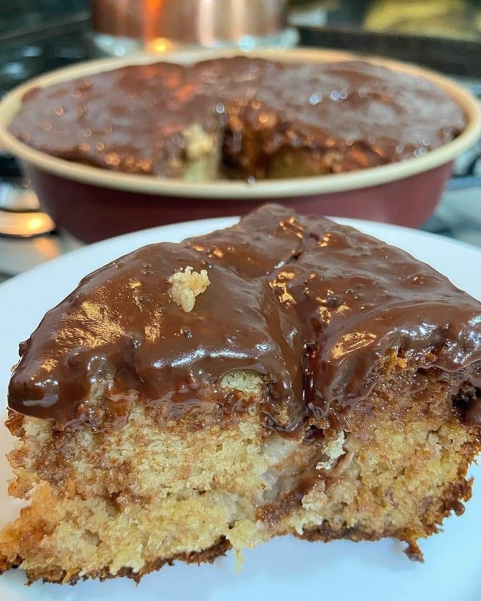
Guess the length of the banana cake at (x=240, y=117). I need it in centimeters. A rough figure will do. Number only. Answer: 21
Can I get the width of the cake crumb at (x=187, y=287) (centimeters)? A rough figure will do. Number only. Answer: 1
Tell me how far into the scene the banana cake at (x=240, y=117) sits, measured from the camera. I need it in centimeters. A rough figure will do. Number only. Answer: 43
